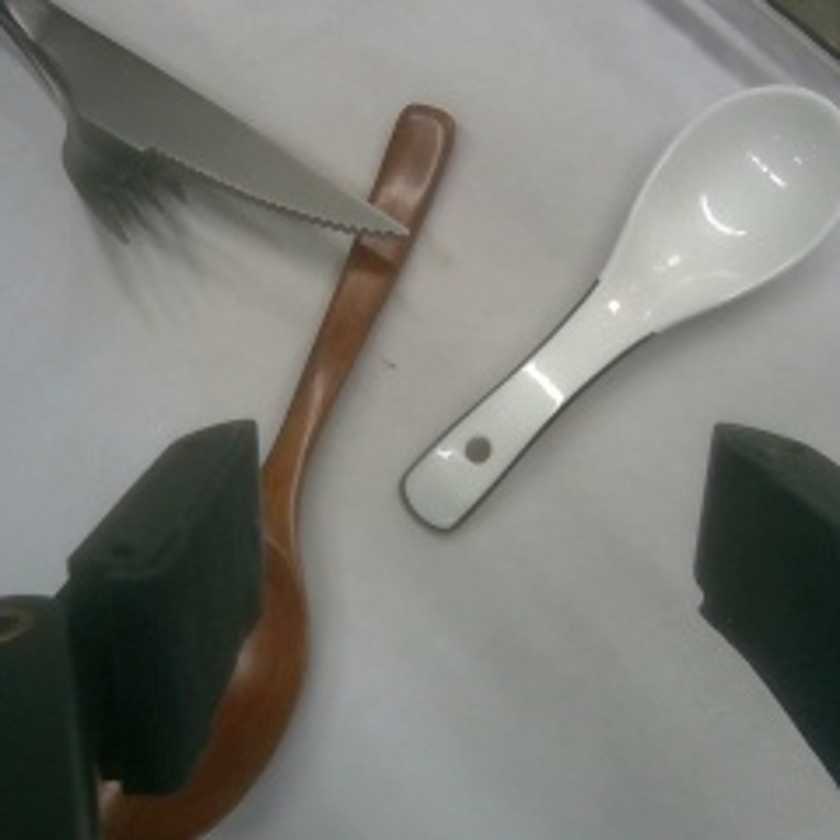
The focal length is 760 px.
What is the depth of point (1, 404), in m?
0.186
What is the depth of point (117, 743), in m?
0.071
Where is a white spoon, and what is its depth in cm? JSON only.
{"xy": [750, 183], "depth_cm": 18.8}
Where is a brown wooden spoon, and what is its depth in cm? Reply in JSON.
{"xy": [257, 708], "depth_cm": 15.3}
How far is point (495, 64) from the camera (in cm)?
20.9
